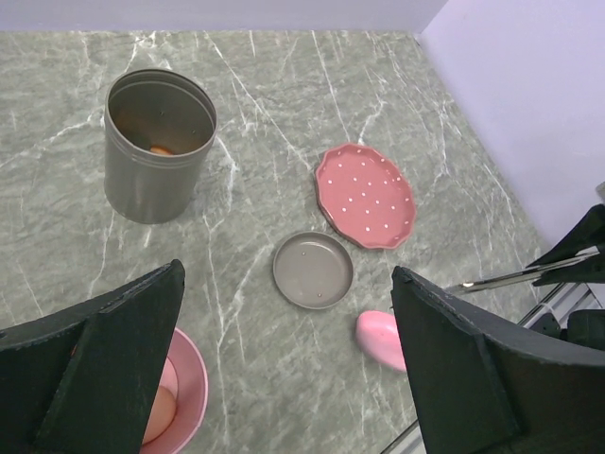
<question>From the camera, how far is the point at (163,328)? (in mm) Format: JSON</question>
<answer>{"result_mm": 129}</answer>
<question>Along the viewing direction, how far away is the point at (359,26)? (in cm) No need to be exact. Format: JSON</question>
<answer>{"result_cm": 83}</answer>
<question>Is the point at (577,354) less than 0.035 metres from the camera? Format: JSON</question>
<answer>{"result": false}</answer>
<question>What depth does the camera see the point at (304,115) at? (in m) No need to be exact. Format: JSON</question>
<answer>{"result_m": 0.66}</answer>
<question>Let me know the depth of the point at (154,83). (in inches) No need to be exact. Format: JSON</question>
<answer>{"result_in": 15}</answer>
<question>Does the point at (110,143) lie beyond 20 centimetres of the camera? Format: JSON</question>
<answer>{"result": true}</answer>
